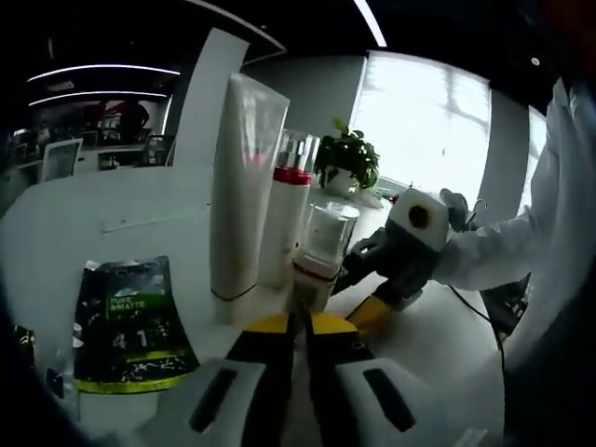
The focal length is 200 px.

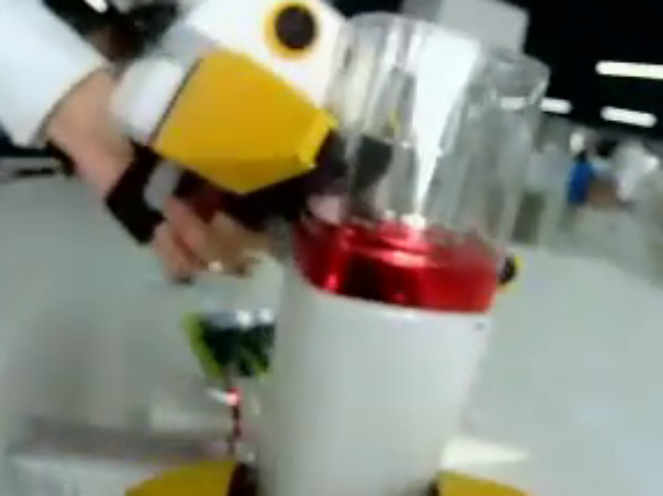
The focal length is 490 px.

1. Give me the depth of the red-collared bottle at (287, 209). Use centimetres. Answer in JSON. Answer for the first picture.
{"result_cm": 18.0}
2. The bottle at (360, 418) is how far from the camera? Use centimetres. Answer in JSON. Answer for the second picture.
{"result_cm": 8.7}
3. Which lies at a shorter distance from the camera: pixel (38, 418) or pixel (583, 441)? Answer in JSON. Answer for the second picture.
{"result": "pixel (38, 418)"}
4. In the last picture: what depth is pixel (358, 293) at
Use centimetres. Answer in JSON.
{"result_cm": 8.3}
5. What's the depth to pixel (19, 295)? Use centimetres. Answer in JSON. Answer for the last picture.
{"result_cm": 28.0}
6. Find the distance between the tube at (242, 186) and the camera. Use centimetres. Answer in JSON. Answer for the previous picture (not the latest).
{"result_cm": 11.3}
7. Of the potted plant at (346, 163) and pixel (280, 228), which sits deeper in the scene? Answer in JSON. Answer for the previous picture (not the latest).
{"result": "potted plant at (346, 163)"}
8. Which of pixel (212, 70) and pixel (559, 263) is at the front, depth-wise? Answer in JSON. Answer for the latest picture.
{"result": "pixel (212, 70)"}
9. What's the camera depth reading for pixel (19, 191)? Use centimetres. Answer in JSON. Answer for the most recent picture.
{"result_cm": 51.1}
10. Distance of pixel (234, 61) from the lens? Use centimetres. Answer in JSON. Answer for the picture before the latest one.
{"result_cm": 200.8}
